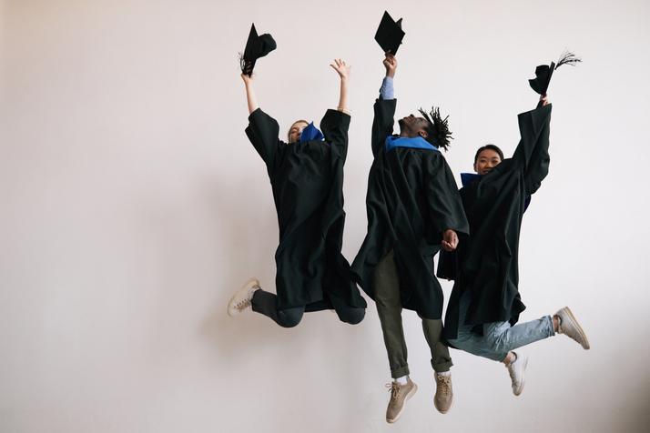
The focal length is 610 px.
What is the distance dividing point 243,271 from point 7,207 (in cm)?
147

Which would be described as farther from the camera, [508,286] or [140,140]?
[140,140]

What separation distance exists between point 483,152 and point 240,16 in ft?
5.59

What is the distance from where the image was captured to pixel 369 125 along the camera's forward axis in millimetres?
3516

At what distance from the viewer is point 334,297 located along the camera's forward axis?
2.79 m

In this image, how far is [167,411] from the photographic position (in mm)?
3277

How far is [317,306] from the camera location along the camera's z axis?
2842 millimetres

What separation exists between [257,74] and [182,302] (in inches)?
54.8

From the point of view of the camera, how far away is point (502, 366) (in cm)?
338

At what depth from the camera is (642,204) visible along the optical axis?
11.9ft

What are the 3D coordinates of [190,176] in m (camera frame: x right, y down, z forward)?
(-0.78, -0.23, 3.51)

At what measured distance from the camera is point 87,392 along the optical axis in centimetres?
332

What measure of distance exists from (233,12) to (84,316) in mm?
1978

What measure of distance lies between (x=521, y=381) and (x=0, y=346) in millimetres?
2802

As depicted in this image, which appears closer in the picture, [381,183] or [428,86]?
[381,183]

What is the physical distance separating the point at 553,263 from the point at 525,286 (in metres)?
0.22

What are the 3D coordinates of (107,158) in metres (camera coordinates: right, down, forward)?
(-1.28, -0.34, 3.56)

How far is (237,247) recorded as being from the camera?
3426 millimetres

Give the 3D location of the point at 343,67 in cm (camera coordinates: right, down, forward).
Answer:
(9, -73, 298)

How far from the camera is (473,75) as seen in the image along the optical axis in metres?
3.62
